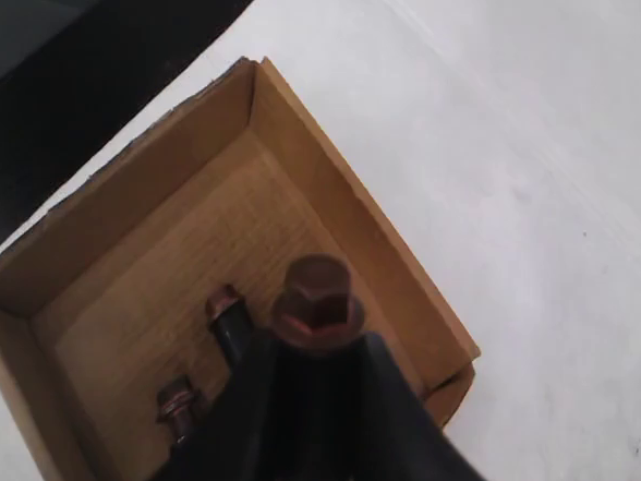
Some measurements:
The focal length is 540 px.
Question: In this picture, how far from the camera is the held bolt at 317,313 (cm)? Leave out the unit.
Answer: 9.9

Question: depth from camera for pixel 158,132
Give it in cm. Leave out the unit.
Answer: 20.9

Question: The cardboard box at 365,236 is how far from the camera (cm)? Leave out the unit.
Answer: 22.5

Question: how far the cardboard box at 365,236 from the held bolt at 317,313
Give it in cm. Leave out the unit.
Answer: 12.9

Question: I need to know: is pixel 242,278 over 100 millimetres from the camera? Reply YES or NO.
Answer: YES

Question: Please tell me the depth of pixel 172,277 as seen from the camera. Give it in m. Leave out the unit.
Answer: 0.231

